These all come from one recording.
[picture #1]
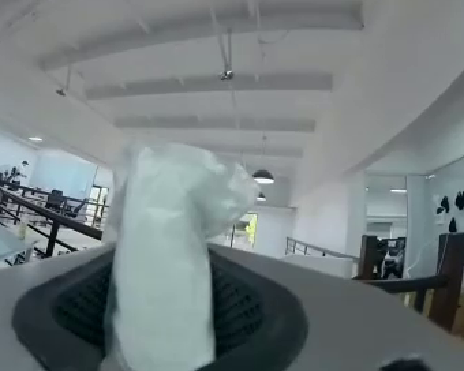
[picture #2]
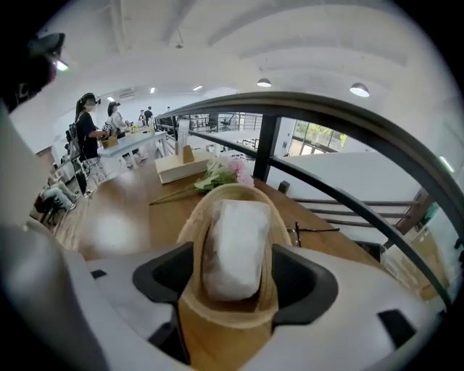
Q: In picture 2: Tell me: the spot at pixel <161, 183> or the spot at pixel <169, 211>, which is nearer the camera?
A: the spot at pixel <169, 211>
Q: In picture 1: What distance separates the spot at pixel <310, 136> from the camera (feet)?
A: Somewhere near 17.1 feet.
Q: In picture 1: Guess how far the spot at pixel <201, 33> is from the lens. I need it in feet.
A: Estimated at 7.3 feet.
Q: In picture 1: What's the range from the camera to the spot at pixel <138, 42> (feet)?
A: Roughly 7.6 feet from the viewpoint.
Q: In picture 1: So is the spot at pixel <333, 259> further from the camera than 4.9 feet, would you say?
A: yes
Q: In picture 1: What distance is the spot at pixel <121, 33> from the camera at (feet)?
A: Maybe 7.2 feet.
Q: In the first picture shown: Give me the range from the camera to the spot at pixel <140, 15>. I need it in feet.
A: 6.4 feet, roughly.
